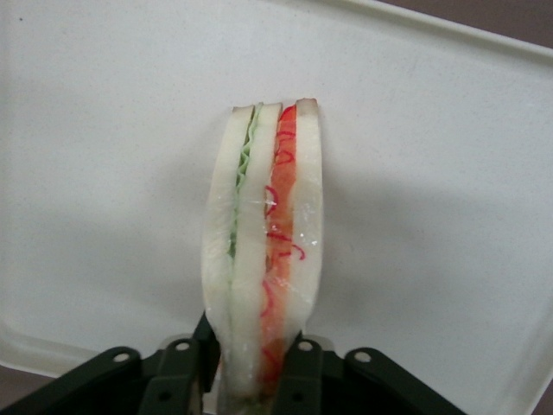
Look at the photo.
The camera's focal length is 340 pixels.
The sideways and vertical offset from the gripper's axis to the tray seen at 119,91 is 76 mm left and 114 mm up.
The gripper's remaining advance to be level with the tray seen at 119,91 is 42 mm.
